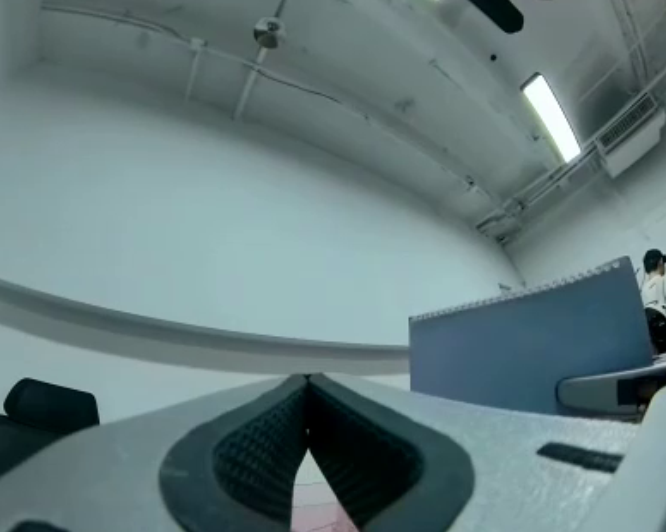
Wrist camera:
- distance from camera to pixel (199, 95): 157 cm
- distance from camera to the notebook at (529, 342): 21 cm
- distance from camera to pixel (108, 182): 99 cm
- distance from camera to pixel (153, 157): 121 cm
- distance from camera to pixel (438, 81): 193 cm
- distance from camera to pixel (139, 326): 96 cm
